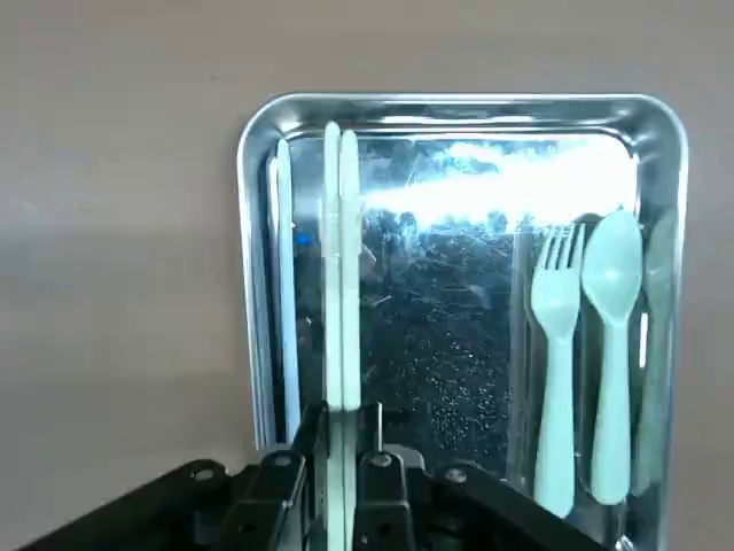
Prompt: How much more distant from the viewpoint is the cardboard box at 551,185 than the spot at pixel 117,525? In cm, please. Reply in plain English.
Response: I can't tell, because I don't see any cardboard box.

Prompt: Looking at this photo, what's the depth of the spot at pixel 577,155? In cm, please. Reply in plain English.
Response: As far as I can tell, the spot at pixel 577,155 is 22.0 centimetres from the camera.

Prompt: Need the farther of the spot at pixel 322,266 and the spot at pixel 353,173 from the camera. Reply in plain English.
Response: Depth comparison of the spot at pixel 322,266 and the spot at pixel 353,173: the farther is the spot at pixel 322,266.

